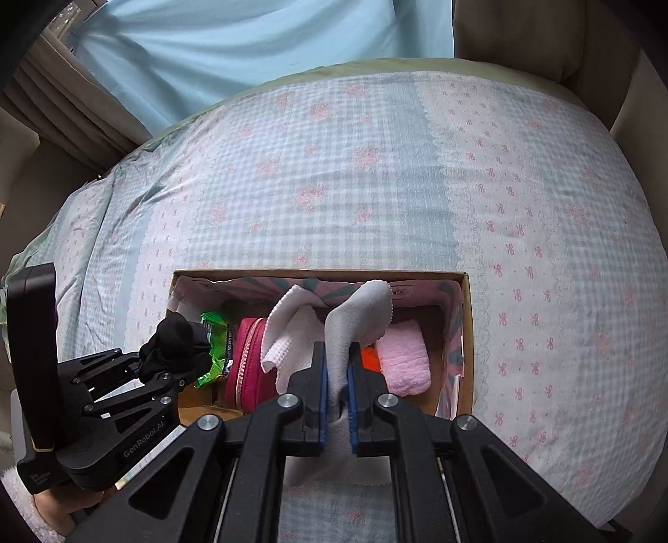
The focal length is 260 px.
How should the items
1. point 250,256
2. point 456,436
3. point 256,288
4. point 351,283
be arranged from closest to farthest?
point 456,436 < point 351,283 < point 256,288 < point 250,256

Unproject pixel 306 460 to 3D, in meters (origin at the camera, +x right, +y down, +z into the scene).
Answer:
(-0.013, 0.081, 0.099)

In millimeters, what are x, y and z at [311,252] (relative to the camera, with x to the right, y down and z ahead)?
(-30, -45, 336)

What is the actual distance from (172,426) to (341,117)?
1.604 feet

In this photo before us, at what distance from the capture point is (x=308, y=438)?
6.6 cm

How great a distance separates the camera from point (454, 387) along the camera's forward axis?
18.2cm

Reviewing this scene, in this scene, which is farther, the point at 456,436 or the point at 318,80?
the point at 318,80

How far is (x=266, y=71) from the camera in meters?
0.637

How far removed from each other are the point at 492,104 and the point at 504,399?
501 mm

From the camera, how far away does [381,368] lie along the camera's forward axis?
0.240 meters

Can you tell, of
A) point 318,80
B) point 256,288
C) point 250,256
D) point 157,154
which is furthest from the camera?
point 157,154

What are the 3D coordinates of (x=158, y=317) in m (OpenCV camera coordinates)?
(-0.317, 0.056, 0.381)

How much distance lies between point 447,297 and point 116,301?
648 mm

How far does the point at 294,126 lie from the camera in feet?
1.370

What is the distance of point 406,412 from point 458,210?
0.304 meters

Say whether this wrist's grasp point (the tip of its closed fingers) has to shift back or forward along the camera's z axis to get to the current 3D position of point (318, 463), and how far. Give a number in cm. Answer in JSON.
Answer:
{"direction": "back", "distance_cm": 3.1}

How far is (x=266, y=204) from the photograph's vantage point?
378 mm

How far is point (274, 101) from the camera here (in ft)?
1.494

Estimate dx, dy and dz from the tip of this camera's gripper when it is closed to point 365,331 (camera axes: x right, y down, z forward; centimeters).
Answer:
(1.6, -1.3, 0.3)

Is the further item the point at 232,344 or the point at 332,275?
the point at 232,344

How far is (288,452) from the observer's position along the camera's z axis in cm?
6.6

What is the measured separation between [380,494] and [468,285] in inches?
10.23

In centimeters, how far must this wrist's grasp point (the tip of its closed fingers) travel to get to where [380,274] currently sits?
10.0

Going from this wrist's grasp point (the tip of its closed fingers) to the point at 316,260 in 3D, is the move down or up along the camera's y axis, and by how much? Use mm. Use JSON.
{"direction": "up", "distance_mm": 69}

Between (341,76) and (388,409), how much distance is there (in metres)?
0.624

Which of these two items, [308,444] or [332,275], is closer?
[308,444]

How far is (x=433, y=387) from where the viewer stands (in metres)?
0.251
